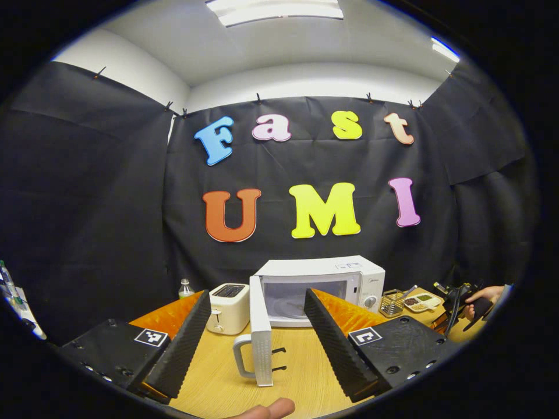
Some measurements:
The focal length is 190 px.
Operator: I need to know: is the spot at (293,282) over 10 inches from the camera? (yes/no)
Robot: yes
Operator: Estimate the distance from the camera to the spot at (250,116). I need it in inches. Number only.
Robot: 40
Operator: Can you tell how far the spot at (310,128) is from the camera, in inches? Number only.
Robot: 39
Operator: hey which is further back, the spot at (166,316) or the spot at (141,195)
Robot: spot at (141,195)
Operator: Which has the larger distance to the camera, the spot at (239,234) or the spot at (278,281)?
Robot: spot at (239,234)
